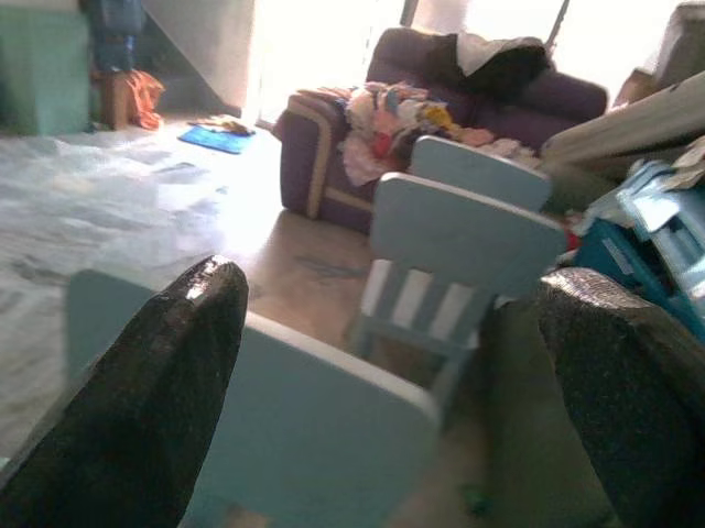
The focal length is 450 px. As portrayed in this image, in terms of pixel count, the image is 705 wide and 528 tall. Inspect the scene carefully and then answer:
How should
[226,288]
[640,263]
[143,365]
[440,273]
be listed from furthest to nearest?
[440,273], [640,263], [226,288], [143,365]

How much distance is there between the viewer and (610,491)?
0.077 metres

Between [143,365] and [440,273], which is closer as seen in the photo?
[143,365]

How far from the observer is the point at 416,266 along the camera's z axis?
38.33 inches

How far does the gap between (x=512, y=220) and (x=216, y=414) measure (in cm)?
84.9

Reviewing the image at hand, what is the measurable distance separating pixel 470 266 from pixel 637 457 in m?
0.892

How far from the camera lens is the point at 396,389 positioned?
0.396 meters

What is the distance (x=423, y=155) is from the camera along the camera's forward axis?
1223mm

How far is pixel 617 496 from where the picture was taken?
7.5cm

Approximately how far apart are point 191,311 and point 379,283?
41.48 inches

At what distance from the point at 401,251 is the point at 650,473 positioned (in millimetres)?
894

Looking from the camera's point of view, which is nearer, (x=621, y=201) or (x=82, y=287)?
(x=82, y=287)

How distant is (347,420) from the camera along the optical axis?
407 mm

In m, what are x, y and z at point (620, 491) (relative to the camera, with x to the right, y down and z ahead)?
(0.044, 0.039, 0.075)

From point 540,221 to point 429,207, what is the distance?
0.212 meters

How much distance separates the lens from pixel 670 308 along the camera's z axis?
671mm

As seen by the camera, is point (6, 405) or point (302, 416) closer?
point (302, 416)

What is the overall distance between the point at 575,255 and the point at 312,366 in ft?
2.886

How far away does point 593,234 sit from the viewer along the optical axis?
1010 mm

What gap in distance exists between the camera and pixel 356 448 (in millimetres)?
413

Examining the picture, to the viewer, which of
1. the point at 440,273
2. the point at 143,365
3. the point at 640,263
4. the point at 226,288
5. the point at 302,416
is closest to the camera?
the point at 143,365

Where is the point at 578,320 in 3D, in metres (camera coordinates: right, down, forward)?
(0.041, 0.012, 0.083)

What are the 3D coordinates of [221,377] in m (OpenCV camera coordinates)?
(-0.026, 0.024, 0.088)
